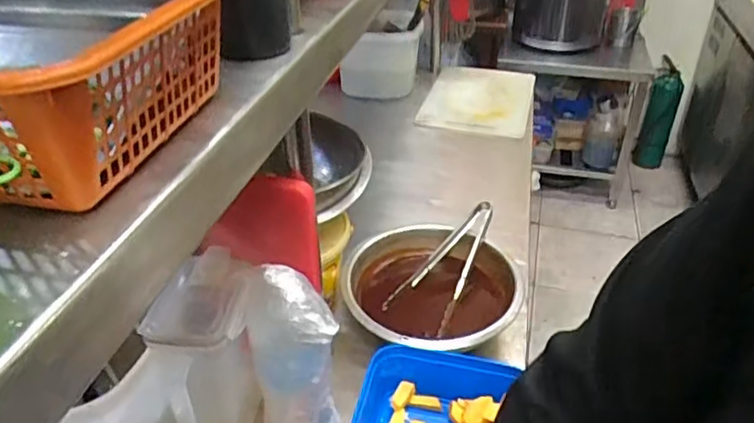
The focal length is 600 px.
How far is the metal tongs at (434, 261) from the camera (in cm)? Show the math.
Opposite edges: (381, 309), (490, 203)
Real span ≈ 22.6 cm
Span in the image = √((490 − 381)² + (309 − 203)²) = 152 px
Depth = focal length × real span / span in the image = 600 × 22.6 / 152 = 89.2 cm
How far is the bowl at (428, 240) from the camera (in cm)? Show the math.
Opposite edges: (340, 287), (524, 287)
Real span ≈ 26.6 cm
Span in the image = 524 − 340 = 184 px
Depth = focal length × real span / span in the image = 600 × 26.6 / 184 = 86.7 cm
